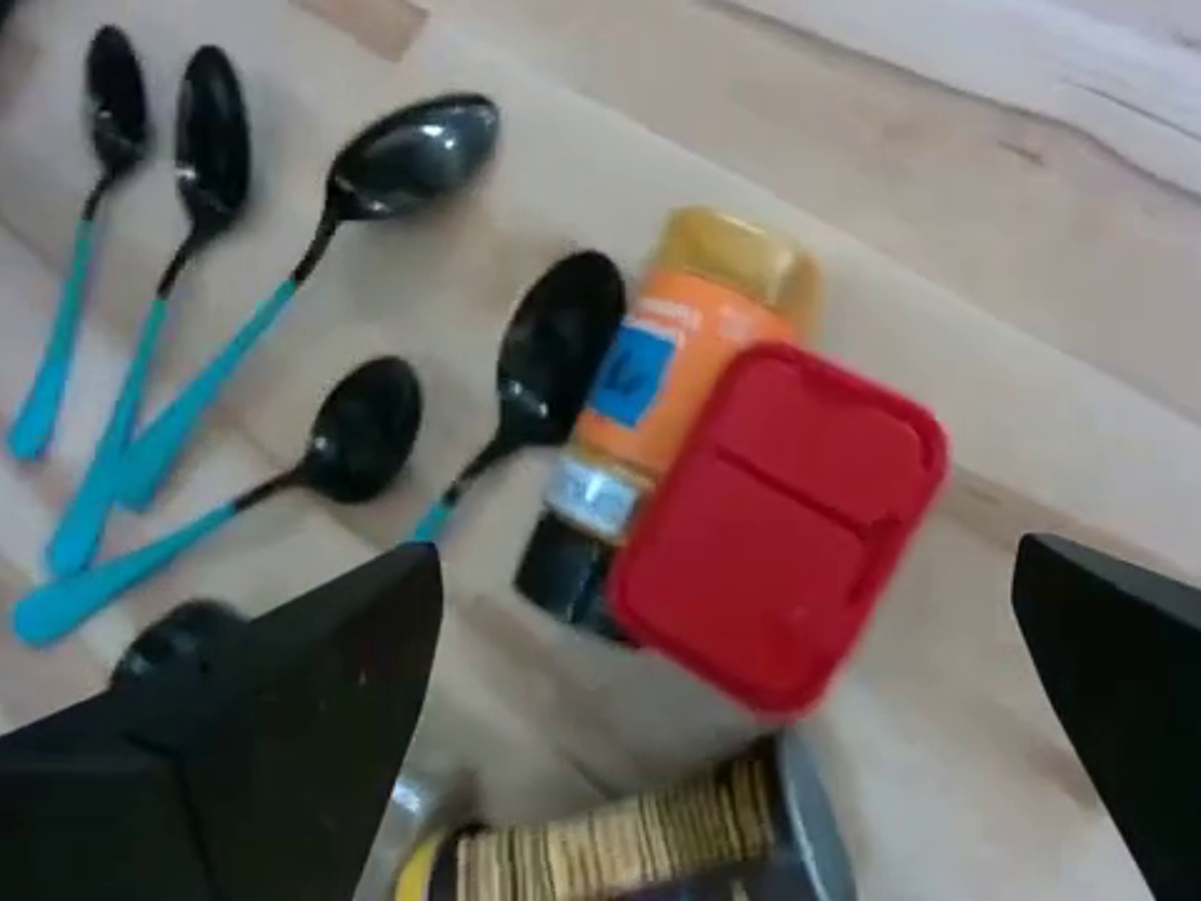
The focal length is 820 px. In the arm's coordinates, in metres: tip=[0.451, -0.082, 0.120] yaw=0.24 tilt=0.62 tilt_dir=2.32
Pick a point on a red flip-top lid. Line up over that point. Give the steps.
Red flip-top lid: pixel (779, 521)
Where the gripper would land: (806, 590)
Offset right in the image ≈ -0.004 m
Offset up in the image ≈ 0.012 m
Image right, in the arm's axes = (cos(yaw), sin(yaw)) = (cos(0.24), sin(0.24)) = (0.971, 0.238)
Image up, in the arm's axes = (-sin(yaw), cos(yaw)) = (-0.238, 0.971)
Move = offset right * image right + offset up * image up = -0.004 * (0.971, 0.238) + 0.012 * (-0.238, 0.971) = (-0.007, 0.011) m
Target = tip + move = (0.451, -0.082) + (-0.007, 0.011) = (0.444, -0.071) m
Length of the move = sqrt((-0.007)^2 + 0.011^2) = 0.013 m
Lined up before moving (within 0.02 m)? 0.013 < 0.02, so yes
